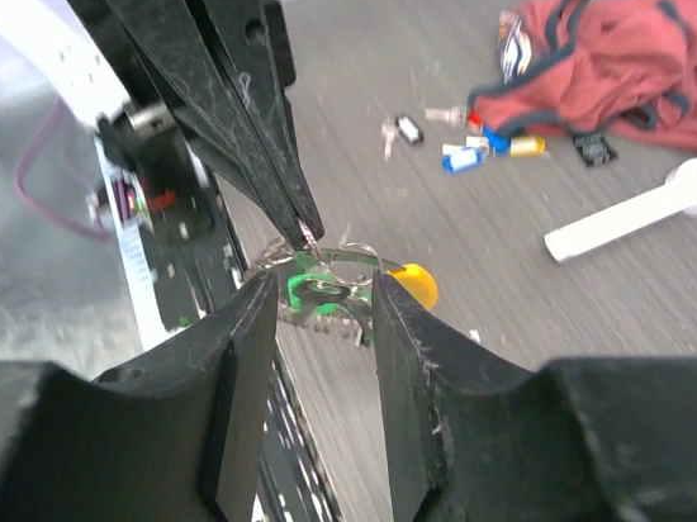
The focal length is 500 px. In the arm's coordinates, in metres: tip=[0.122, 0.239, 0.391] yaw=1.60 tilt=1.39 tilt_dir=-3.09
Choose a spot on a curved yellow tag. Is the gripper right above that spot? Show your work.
Curved yellow tag: pixel (415, 278)
Spot straight below the gripper: (371, 433)
Error right in the picture ≈ 0.033 m
Error up in the picture ≈ 0.031 m
Picture right, in the arm's axes = (cos(yaw), sin(yaw)) = (cos(1.60), sin(1.60)) = (-0.029, 1.000)
Picture up, in the arm's axes = (-sin(yaw), cos(yaw)) = (-1.000, -0.029)
Move = error right * picture right + error up * picture up = 0.033 * (-0.029, 1.000) + 0.031 * (-1.000, -0.029) = (-0.032, 0.032) m
New position = tip + move = (0.122, 0.239) + (-0.032, 0.032) = (0.090, 0.271) m
Distance to move = sqrt((-0.032)^2 + 0.032^2) = 0.045 m
Lined up (within 0.02 m)? 0.045 >= 0.02, so no
